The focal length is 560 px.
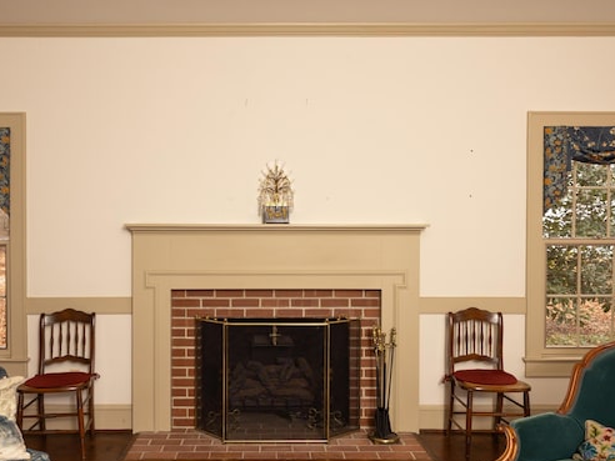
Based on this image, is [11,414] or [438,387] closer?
[11,414]

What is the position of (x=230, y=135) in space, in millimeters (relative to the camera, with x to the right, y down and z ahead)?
(-547, -674, 3941)

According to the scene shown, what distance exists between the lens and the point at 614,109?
4048 millimetres

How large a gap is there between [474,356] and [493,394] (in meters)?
0.33

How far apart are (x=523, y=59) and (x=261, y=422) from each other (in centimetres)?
313

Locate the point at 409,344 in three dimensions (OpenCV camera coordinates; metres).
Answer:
(0.72, 0.80, 3.95)

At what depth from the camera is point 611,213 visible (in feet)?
13.6

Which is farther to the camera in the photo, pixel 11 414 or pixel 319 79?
pixel 319 79

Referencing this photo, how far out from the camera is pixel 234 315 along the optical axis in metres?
3.93

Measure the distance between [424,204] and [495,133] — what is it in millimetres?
714

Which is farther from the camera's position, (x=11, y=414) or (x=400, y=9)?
(x=400, y=9)

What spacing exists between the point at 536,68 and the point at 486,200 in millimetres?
1000

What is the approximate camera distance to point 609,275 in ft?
13.7

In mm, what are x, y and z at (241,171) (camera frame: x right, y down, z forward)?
(-468, -417, 3950)

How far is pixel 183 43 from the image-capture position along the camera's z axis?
154 inches

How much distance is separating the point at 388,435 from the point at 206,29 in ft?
10.00

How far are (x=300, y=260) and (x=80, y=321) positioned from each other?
1604mm

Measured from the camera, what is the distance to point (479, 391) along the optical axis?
12.9 ft

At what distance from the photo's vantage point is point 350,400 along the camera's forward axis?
3.88m

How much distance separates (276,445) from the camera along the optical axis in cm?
364

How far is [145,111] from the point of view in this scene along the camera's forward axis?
3.90m
